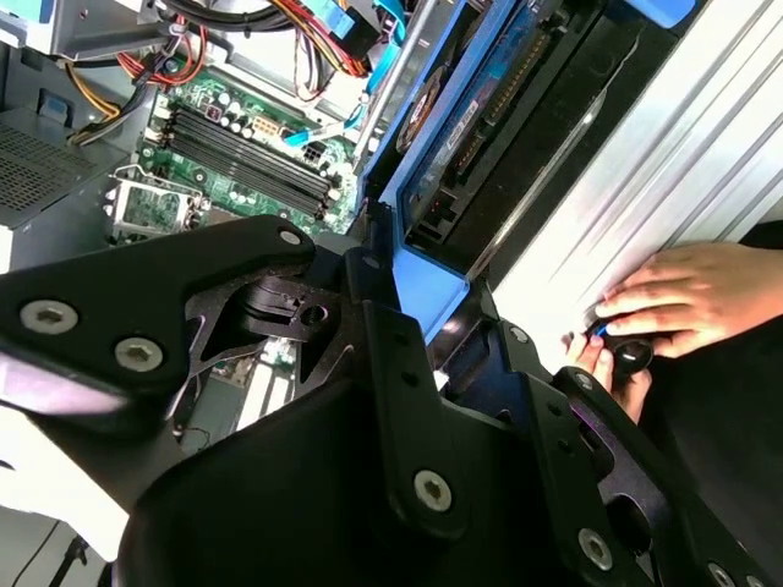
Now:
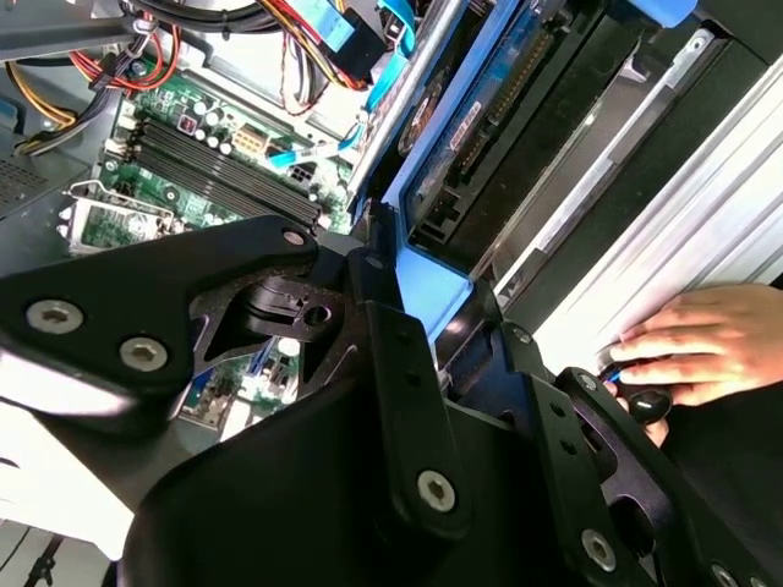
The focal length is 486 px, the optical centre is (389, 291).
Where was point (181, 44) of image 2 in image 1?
[207, 44]
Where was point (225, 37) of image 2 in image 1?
[247, 35]
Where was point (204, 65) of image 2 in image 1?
[227, 61]
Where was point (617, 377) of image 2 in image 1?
[603, 330]
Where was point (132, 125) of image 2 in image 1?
[167, 115]
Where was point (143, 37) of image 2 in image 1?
[176, 38]
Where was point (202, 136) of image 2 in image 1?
[226, 123]
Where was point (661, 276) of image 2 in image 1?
[638, 238]
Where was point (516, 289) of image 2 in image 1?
hidden
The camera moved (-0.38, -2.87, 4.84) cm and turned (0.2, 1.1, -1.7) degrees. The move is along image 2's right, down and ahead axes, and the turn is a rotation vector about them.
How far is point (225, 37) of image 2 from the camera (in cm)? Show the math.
Match in image 1: (247, 35)
Lens distortion: small
Without the rotation = (247, 35) rotated by (-0.2, -1.1, 1.7) degrees = (245, 31)
Shift in x = 245 - 225 = 20 px
Pixels from centre = 245 - 389 = -144 px
Depth = (focal length · move right - pixels from centre · move ahead) / shift = (486 · (-0.38) - (-144) · 4.84) / 20 = (-184.68 - (-696.96)) / 20 = 512.28 / 20 = 25.6 cm
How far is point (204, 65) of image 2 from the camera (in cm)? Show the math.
Match in image 1: (227, 61)
Lens distortion: small
Without the rotation = (227, 61) rotated by (-0.2, -1.1, 1.7) degrees = (224, 57)
Shift in x = 224 - 204 = 20 px
Pixels from centre = 224 - 389 = -165 px
Depth = (focal length · move right - pixels from centre · move ahead) / shift = (486 · (-0.38) - (-165) · 4.84) / 20 = (-184.68 - (-798.6)) / 20 = 613.92 / 20 = 30.7 cm
